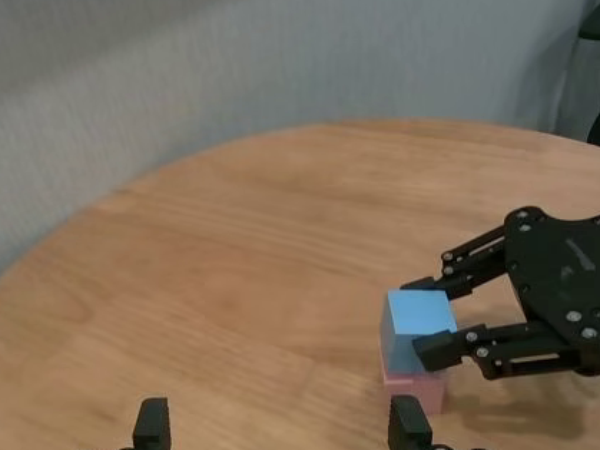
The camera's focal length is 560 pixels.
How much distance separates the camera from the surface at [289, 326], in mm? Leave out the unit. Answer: 369
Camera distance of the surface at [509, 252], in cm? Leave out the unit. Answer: 28.1
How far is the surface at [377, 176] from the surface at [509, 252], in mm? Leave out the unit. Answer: 223
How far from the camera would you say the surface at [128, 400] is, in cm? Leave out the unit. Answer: 33.2
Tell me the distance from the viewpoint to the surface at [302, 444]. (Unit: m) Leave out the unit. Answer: 0.300
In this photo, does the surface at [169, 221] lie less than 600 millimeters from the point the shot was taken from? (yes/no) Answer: yes
